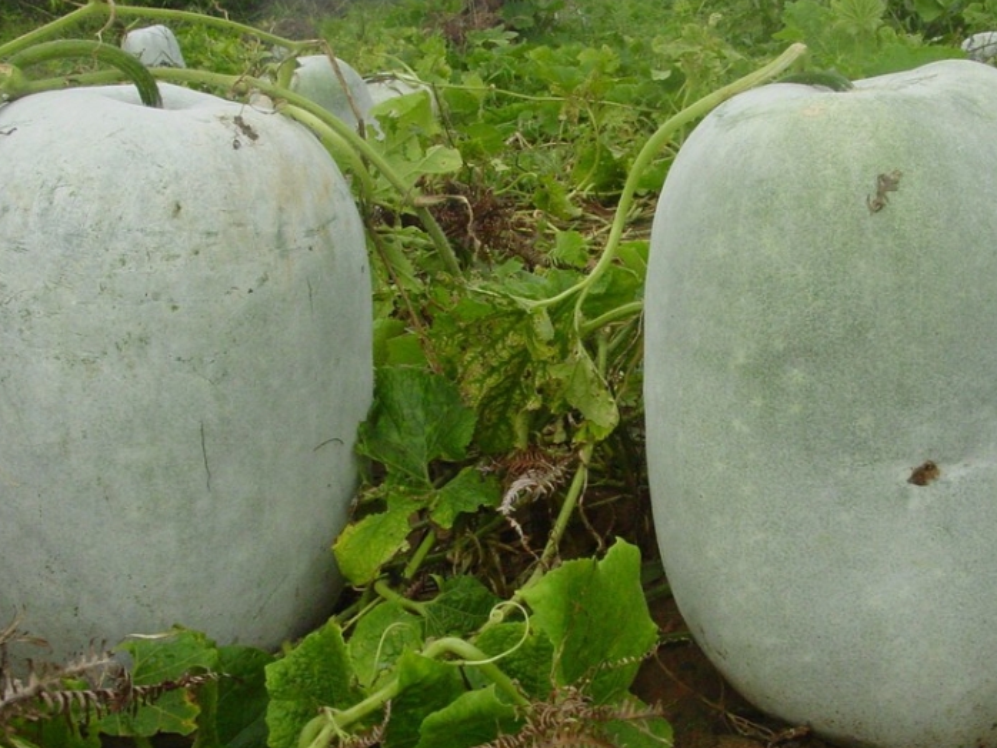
For this image, is the camera closer to the dead fern frond at (530, 483) or not, when compared with the green leaf at (594, 620)?
a. No
b. Yes
a. No

Estimate the camera's range to the thick vine stem at (647, 160).
a. 1.86m
b. 8.95m
c. 4.08m
d. 0.85m
a. 1.86m

Judging from the image, how far is the green leaf at (594, 620) from the dead fern frond at (530, 483)?
a. 0.19m
b. 0.30m
b. 0.30m

depth of point (47, 565)
a. 0.91m
b. 1.85m
c. 2.64m
d. 1.30m
b. 1.85m

Is point (907, 296) at a shallower depth than point (482, 376)?
a. No
b. Yes
b. Yes

